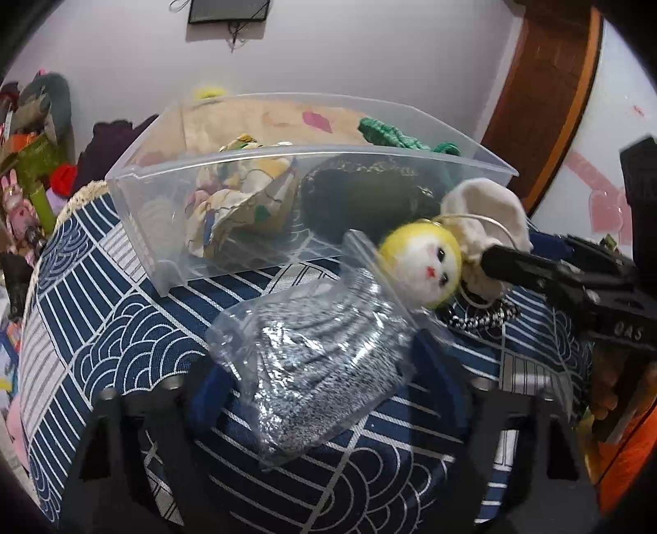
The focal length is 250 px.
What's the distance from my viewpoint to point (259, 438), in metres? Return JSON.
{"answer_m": 0.077}
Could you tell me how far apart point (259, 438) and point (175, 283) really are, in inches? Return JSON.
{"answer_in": 3.7}
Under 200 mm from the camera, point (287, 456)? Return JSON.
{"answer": true}
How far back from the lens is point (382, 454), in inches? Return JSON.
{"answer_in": 3.3}
